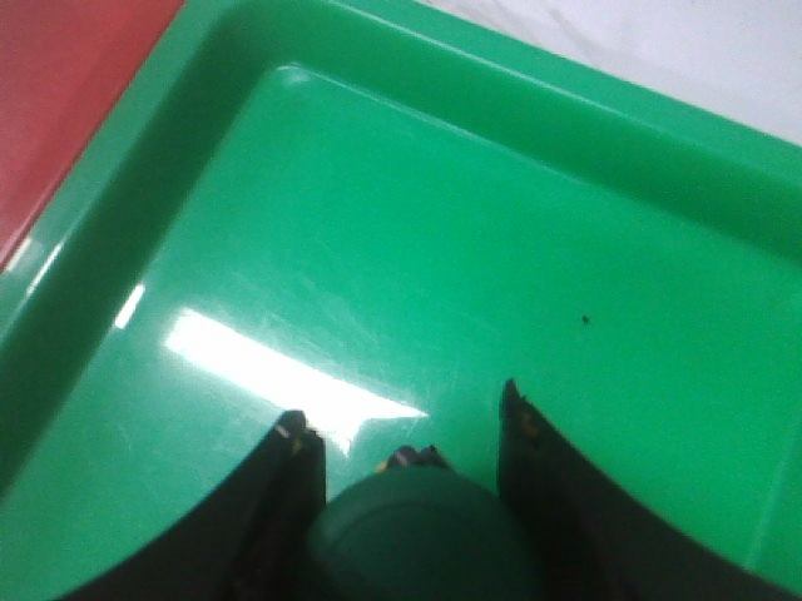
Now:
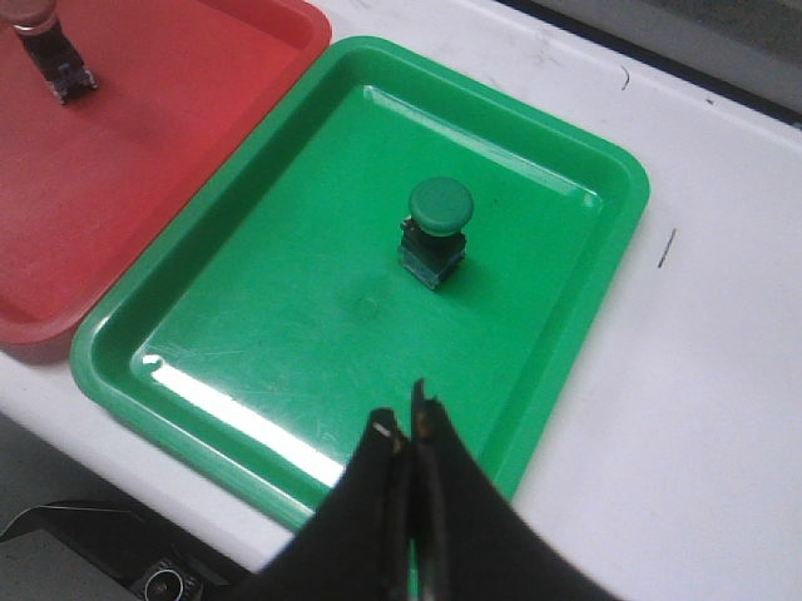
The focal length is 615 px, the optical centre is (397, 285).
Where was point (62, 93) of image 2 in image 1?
out of view
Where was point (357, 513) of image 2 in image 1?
on the gripper
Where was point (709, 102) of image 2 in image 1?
out of view
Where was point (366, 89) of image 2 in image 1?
[288, 72]
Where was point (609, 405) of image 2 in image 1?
out of view
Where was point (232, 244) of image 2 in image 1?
[25, 501]
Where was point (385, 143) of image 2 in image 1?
[335, 202]
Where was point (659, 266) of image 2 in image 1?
out of view
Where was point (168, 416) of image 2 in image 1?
out of view
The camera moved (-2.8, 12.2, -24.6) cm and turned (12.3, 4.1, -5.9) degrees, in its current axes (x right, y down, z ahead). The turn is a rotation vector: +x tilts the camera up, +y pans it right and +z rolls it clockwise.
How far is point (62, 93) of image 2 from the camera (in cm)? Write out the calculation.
In image 1: out of view, so can't triangulate
Depth ≈ 44.9 cm
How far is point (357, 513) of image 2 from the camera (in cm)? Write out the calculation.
In image 1: it moves with the camera, so can't triangulate
Depth ≈ 7.7 cm
